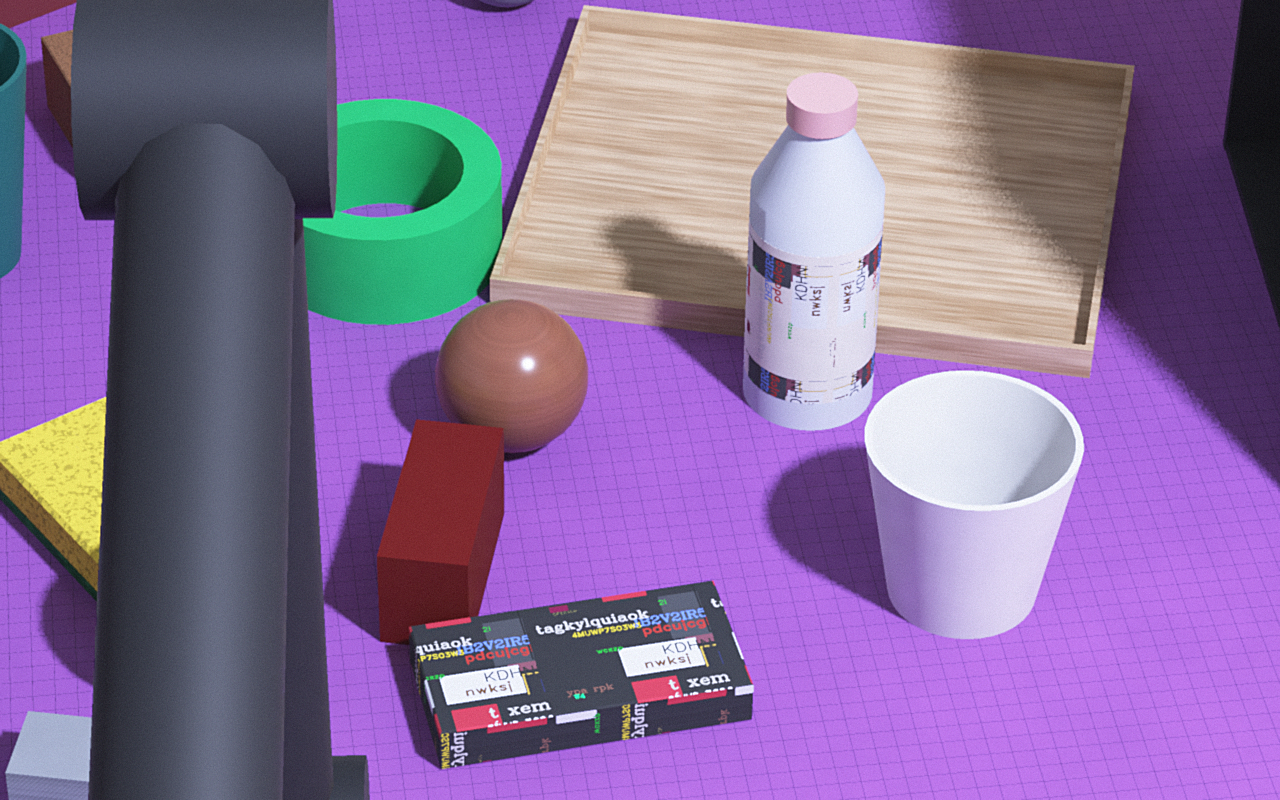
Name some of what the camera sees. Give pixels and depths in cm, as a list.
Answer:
- bottle [813, 264]: 170.3 cm

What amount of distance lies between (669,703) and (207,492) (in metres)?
0.566

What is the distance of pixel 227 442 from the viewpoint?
1.066 meters

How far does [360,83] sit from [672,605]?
43.1 centimetres

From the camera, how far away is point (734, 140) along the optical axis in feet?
6.317

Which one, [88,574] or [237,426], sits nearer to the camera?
[237,426]

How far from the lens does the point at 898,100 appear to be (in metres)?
1.953

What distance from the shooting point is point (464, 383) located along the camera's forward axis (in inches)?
67.25

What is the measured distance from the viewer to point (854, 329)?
1.733 metres

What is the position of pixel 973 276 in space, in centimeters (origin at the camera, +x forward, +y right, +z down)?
(184.4, 15.4, -5.7)

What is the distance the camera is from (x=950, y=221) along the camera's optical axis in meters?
1.877

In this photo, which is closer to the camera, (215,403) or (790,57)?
(215,403)

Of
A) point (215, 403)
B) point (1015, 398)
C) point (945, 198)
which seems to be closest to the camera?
point (215, 403)

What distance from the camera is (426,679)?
1.604m

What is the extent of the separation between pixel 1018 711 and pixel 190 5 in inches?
24.44

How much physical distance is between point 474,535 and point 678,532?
0.113 metres

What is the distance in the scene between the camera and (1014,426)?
166.7 centimetres

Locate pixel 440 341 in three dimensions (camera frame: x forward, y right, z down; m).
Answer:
(1.807, -0.090, -0.026)
